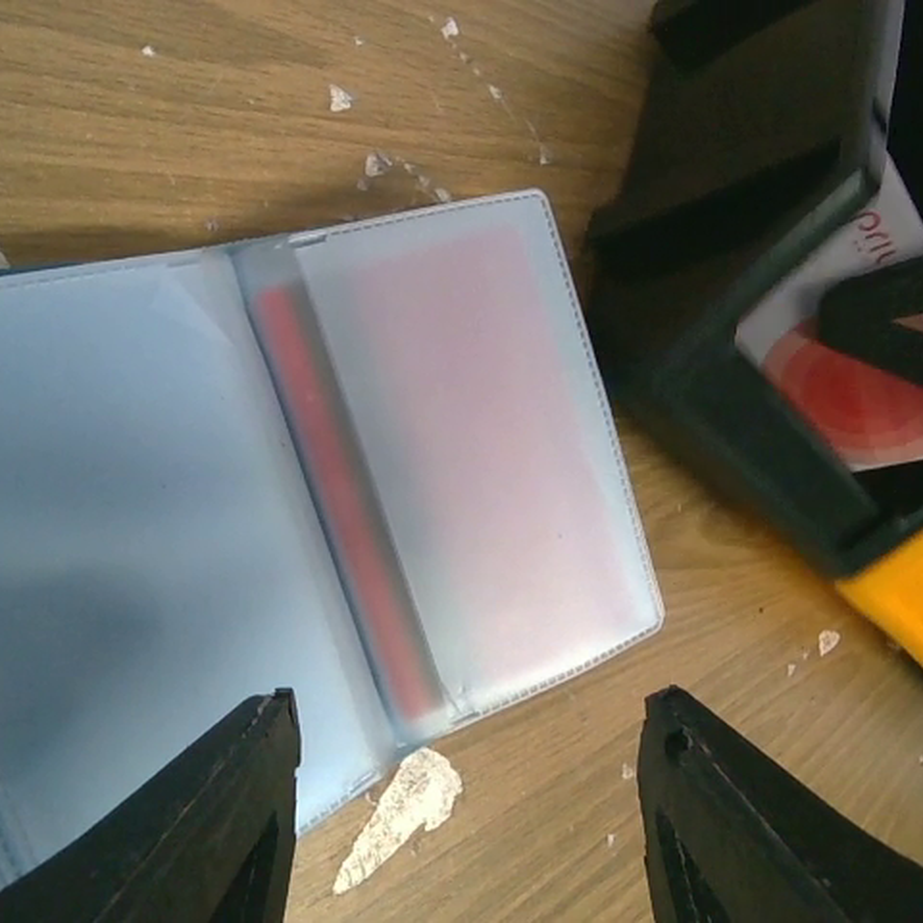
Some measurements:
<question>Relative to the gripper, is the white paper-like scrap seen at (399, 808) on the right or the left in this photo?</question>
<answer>Left.</answer>
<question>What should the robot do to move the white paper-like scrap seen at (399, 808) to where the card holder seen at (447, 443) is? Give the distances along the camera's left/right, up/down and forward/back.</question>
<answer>Right 1.0 cm; up 7.3 cm; back 1.1 cm.</answer>
